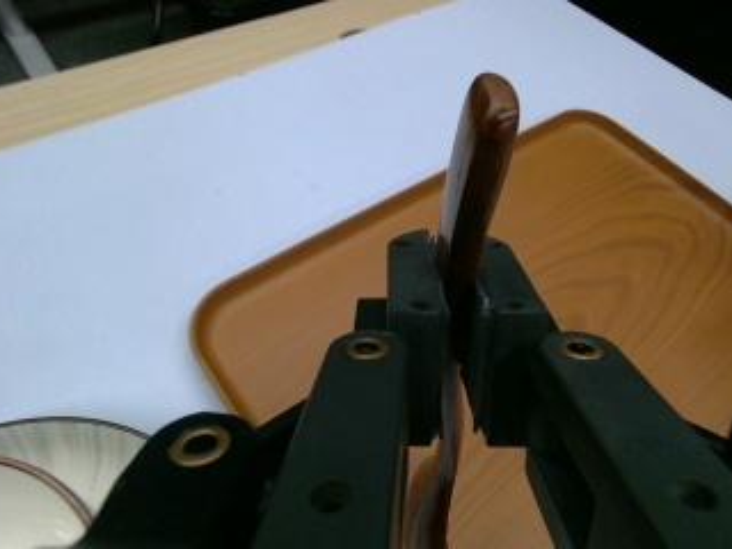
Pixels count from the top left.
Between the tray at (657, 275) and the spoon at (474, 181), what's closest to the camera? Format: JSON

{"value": "spoon"}

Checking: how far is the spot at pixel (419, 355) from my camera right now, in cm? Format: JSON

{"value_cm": 8.2}

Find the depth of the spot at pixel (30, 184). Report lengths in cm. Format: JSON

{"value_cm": 34.0}

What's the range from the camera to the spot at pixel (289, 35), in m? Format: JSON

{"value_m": 0.497}

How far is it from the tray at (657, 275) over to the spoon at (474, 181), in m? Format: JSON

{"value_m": 0.311}

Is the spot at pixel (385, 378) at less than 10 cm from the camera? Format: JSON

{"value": true}

